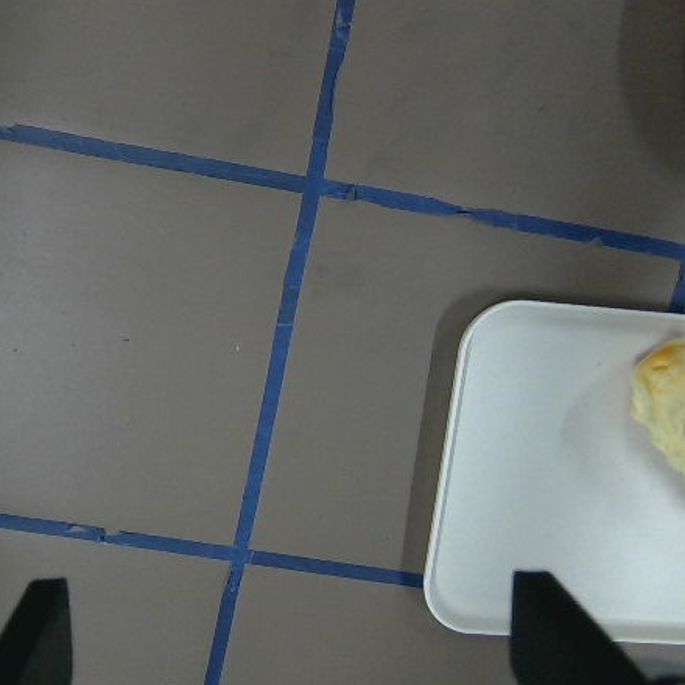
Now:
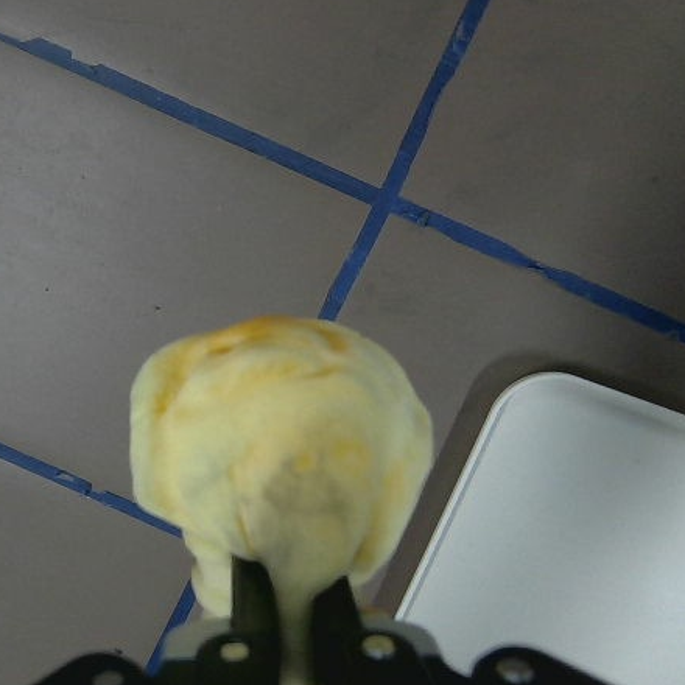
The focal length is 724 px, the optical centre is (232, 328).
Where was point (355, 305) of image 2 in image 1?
[311, 289]
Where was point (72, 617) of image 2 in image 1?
[117, 668]
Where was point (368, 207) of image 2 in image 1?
[299, 196]
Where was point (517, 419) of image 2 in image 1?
[483, 355]
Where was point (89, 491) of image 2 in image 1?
[103, 536]
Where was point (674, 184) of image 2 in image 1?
[560, 109]
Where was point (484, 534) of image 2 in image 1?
[484, 470]
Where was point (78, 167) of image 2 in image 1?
[18, 225]
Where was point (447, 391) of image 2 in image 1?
[414, 346]
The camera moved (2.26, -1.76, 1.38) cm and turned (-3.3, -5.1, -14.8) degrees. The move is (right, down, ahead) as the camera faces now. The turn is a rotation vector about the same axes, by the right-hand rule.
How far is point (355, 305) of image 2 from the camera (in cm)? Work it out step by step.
Match in image 1: (311, 289)
Lens distortion: small
With the camera's turn undone = (311, 289) rotated by (3.3, 5.1, 14.8) degrees = (390, 277)
Parallax in x = 390 - 355 = 35 px
Pixels from centre = 390 - 232 = 158 px
Depth = (focal length · move right - pixels from centre · move ahead) / parallax = (724 · 2.26 - 158 · 1.38) / 35 = (1636.24 - 218.04) / 35 = 1418.2 / 35 = 40.5 cm
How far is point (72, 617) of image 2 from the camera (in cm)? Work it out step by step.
Match in image 1: (117, 668)
Lens distortion: small
With the camera's turn undone = (117, 668) rotated by (3.3, 5.1, 14.8) degrees = (109, 584)
Parallax in x = 109 - 72 = 37 px
Pixels from centre = 109 - 232 = -123 px
Depth = (focal length · move right - pixels from centre · move ahead) / parallax = (724 · 2.26 - (-123) · 1.38) / 37 = (1636.24 - (-169.74)) / 37 = 1805.98 / 37 = 48.8 cm
